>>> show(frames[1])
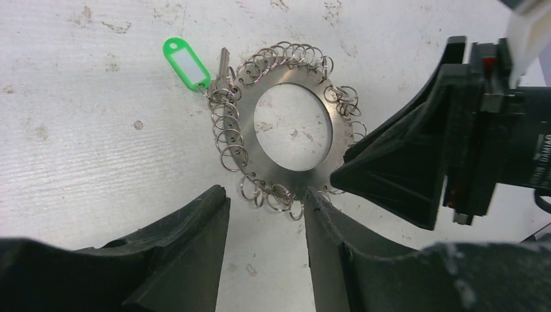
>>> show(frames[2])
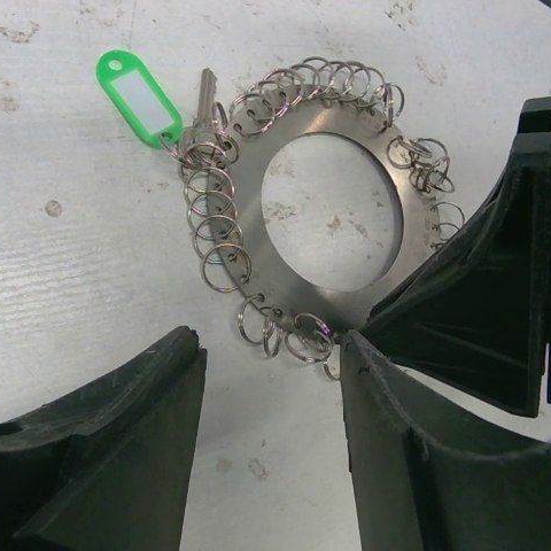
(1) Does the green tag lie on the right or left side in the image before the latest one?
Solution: Left.
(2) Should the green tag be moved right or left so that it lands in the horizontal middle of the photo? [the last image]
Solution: Right.
